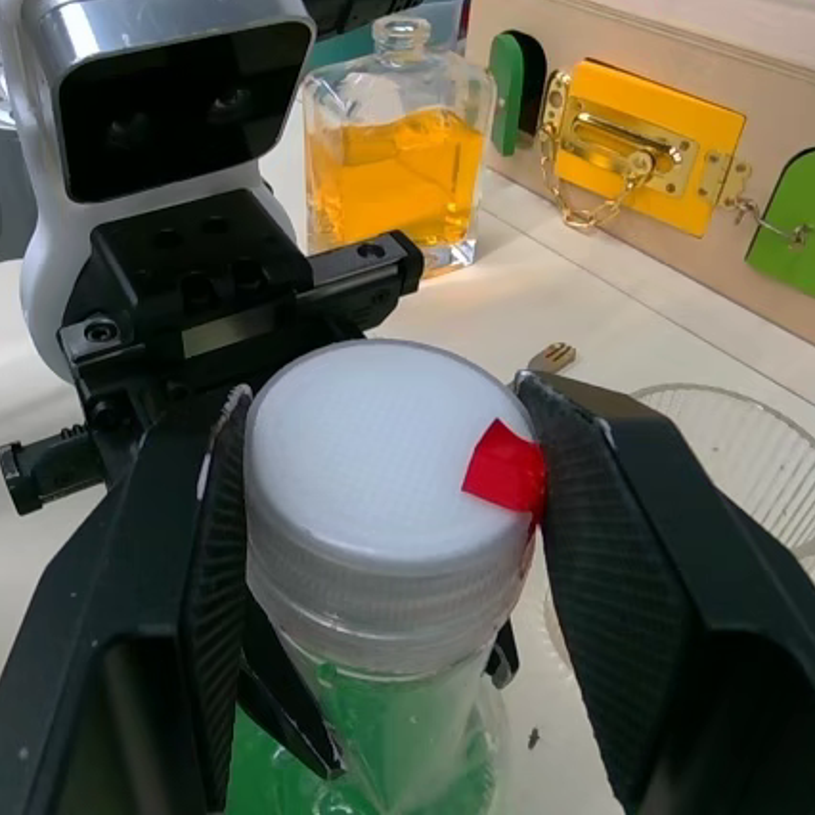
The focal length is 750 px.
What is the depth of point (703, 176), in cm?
40.2
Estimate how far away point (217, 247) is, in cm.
14.5
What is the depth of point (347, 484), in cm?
8.5
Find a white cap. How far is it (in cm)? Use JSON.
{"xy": [387, 571], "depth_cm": 7.9}
